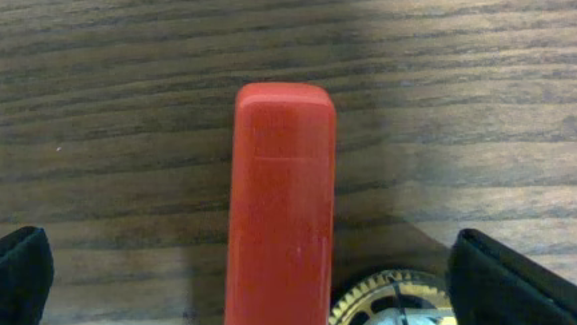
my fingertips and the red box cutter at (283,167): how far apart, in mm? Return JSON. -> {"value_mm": 25}
